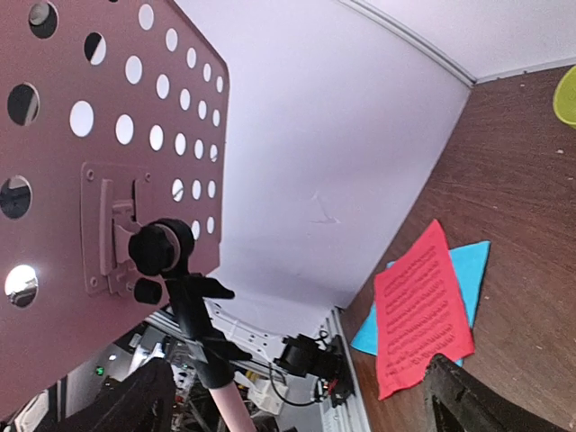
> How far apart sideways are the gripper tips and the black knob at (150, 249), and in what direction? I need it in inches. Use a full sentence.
Centering the tool tip on the black knob at (150, 249) calls for a sideways translation of 3.3 inches to the left.
